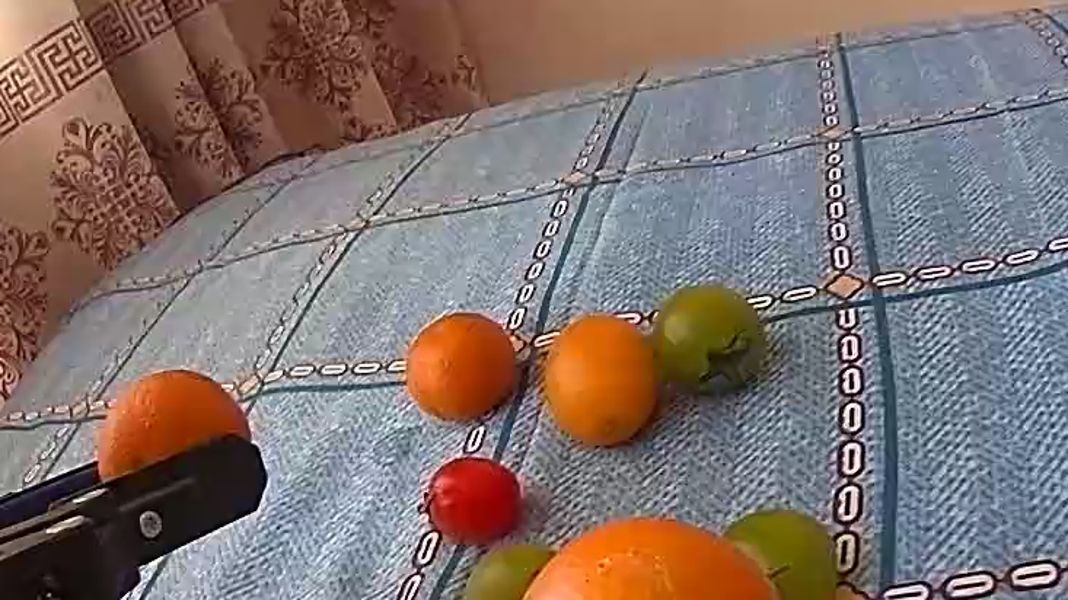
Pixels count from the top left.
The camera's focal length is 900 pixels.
If a divider were set up midway between the green tomato located at [708, 335] and the little red tomato located at [475, 500], which compartment would the green tomato located at [708, 335] end up in, from the camera's view: right or left? -> right
If you push the green tomato located at [708, 335] toward the centre of the photo, on which side of it are you, left or right? -> right
Scrolling through this picture from its lower end, which of the green tomato located at [708, 335] or the little red tomato located at [475, 500] do you come across first? -> the little red tomato
Which of the orange fruit located at [599, 379] or the little red tomato located at [475, 500] survives longer if the picture is cropped downward from its top? -> the little red tomato
